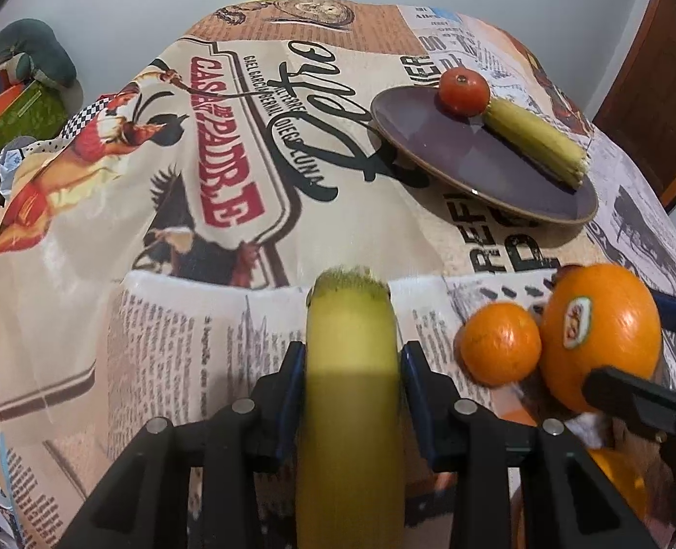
Q: Pixel [248, 435] and pixel [165, 401]: how much farther off is the second one?
Options: 6.1 cm | 2.8 cm | 28.5 cm | 13.2 cm
A: 2.8 cm
Q: Pixel [161, 358] and pixel [483, 220]: how much farther off is the second one?
Options: 10.3 cm | 6.4 cm | 4.0 cm
A: 6.4 cm
Q: Pixel [374, 326] and pixel [396, 303]: how much farther off is the second one?
Options: 2.0 cm | 3.4 cm
A: 3.4 cm
Q: I'm wondering how far pixel [165, 401] is from pixel [483, 220].
Options: 19.6 cm | 3.8 cm | 11.4 cm | 6.6 cm
A: 19.6 cm
Q: What's the camera's distance to pixel [249, 356]?
Options: 12.3 cm | 24.9 cm | 6.1 cm
A: 12.3 cm
